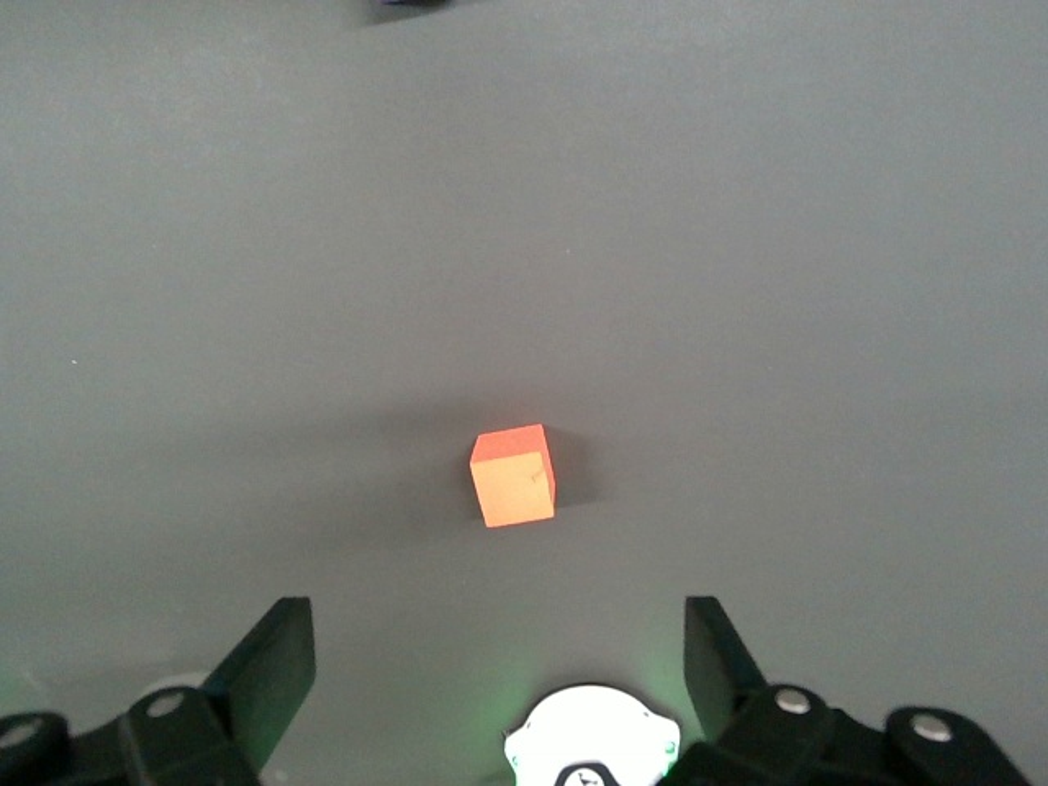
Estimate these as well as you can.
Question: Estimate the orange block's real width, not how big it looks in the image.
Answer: ~6.4 cm.

